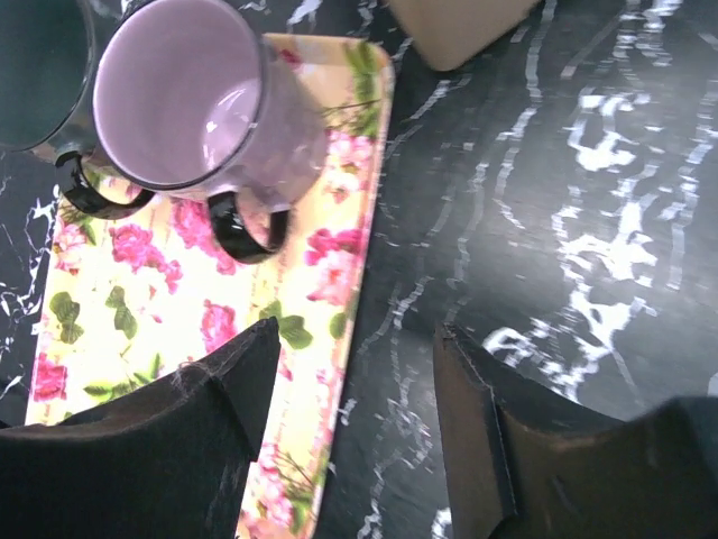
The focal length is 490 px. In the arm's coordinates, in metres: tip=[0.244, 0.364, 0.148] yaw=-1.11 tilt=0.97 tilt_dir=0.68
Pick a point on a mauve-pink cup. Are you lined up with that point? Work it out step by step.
Mauve-pink cup: at (206, 111)
Spot straight below the gripper: (429, 318)
Error right in the image ≈ -0.126 m
Error up in the image ≈ 0.123 m
Image right, in the arm's axes = (cos(yaw), sin(yaw)) = (cos(-1.11), sin(-1.11)) = (0.445, -0.896)
Image up, in the arm's axes = (-sin(yaw), cos(yaw)) = (0.896, 0.445)
Move = error right · image right + error up · image up = -0.126 · (0.445, -0.896) + 0.123 · (0.896, 0.445) = (0.054, 0.168) m
Goal = tip + move = (0.244, 0.364) + (0.054, 0.168) = (0.298, 0.532) m
Length of the move = √(0.054² + 0.168²) = 0.176 m
Lined up (within 0.02 m)? 0.176 ≥ 0.02, so no
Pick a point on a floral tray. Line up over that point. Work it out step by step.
Floral tray: at (154, 298)
Spot straight below the gripper: (429, 318)
Error right in the image ≈ -0.178 m
Error up in the image ≈ 0.013 m
Image right, in the arm's axes = (cos(yaw), sin(yaw)) = (cos(-1.11), sin(-1.11)) = (0.445, -0.896)
Image up, in the arm's axes = (-sin(yaw), cos(yaw)) = (0.896, 0.445)
Move = error right · image right + error up · image up = -0.178 · (0.445, -0.896) + 0.013 · (0.896, 0.445) = (-0.068, 0.165) m
Goal = tip + move = (0.244, 0.364) + (-0.068, 0.165) = (0.176, 0.529) m
Length of the move = √((-0.068)² + 0.165²) = 0.178 m
Lined up before the move (within 0.02 m)? 0.178 ≥ 0.02, so no
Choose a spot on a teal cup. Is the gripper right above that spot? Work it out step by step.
Teal cup: at (31, 44)
Spot straight below the gripper: (429, 318)
Error right in the image ≈ -0.202 m
Error up in the image ≈ 0.151 m
Image right, in the arm's axes = (cos(yaw), sin(yaw)) = (cos(-1.11), sin(-1.11)) = (0.445, -0.896)
Image up, in the arm's axes = (-sin(yaw), cos(yaw)) = (0.896, 0.445)
Move = error right · image right + error up · image up = -0.202 · (0.445, -0.896) + 0.151 · (0.896, 0.445) = (0.045, 0.248) m
Goal = tip + move = (0.244, 0.364) + (0.045, 0.248) = (0.289, 0.612) m
Length of the move = √(0.045² + 0.248²) = 0.252 m
Lined up (within 0.02 m)? 0.252 ≥ 0.02, so no
